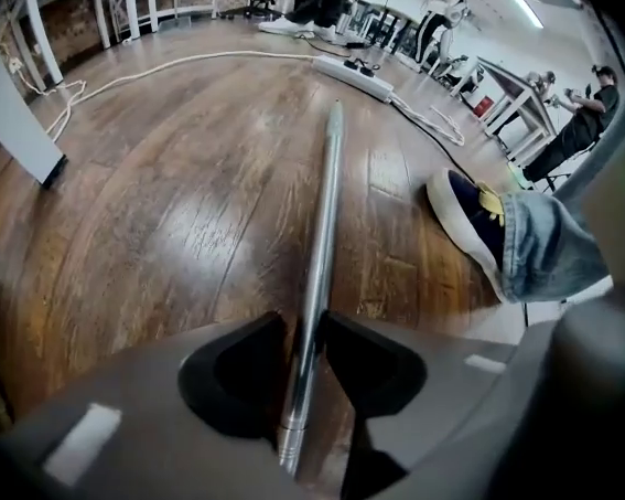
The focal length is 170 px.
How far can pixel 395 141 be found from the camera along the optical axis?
222 mm

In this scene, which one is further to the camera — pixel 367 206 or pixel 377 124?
pixel 377 124

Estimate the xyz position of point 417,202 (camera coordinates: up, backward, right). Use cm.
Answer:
(5.7, -18.5, 13.0)

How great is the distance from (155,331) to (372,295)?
16.4 centimetres

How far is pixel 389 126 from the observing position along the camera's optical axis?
240mm

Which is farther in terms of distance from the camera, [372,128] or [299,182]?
[372,128]

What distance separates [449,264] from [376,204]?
11.5 centimetres

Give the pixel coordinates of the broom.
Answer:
[324, 215]

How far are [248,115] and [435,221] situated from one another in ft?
0.878

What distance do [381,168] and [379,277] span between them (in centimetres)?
13.5

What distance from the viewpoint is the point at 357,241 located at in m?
0.148

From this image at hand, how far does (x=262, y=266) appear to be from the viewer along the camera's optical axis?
0.367 ft

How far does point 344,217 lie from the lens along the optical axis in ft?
0.499

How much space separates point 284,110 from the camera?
0.175 metres

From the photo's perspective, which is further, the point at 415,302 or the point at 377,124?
the point at 377,124

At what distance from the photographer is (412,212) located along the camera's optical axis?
0.577 ft

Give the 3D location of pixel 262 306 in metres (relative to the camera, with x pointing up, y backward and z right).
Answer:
(-0.037, -0.104, -0.032)

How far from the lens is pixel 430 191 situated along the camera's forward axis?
187 mm
